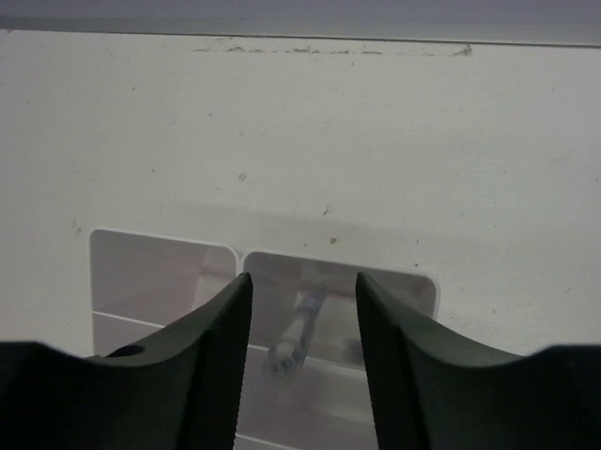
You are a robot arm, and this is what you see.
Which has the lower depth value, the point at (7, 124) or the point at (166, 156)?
The point at (166, 156).
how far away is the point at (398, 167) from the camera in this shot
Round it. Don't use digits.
Thirty-two centimetres.
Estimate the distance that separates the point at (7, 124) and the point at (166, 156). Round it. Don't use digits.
Twenty-three centimetres.
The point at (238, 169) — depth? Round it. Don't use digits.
Thirty-six centimetres.
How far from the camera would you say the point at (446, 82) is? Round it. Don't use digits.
Thirty-four centimetres.
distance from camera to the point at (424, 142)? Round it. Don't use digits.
Thirty-three centimetres.
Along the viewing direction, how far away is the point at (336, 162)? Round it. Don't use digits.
Thirty-four centimetres.
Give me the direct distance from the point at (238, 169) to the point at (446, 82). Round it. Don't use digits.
Twenty-one centimetres.
